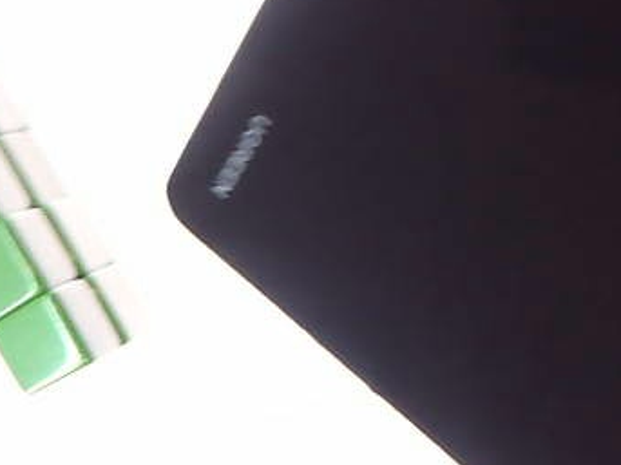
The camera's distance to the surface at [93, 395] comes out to 374 mm.
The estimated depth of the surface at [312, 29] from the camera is 282 mm.
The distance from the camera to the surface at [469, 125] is 267 mm.
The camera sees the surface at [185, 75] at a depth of 311 mm.
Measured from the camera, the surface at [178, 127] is 318 mm away.
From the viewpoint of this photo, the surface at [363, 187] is 288 mm away.
